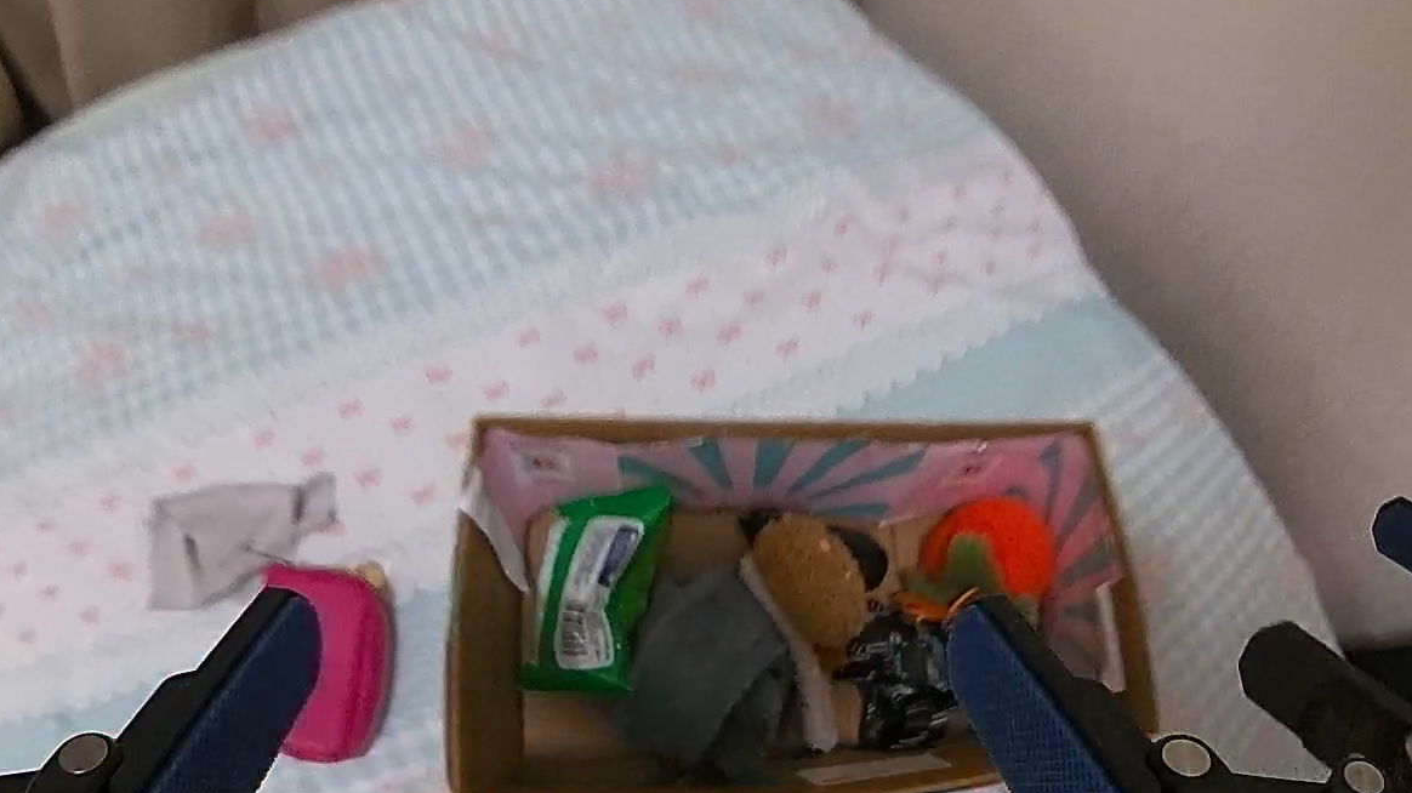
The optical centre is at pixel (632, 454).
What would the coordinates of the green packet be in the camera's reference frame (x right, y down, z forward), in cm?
(-1.7, 8.0, 35.5)
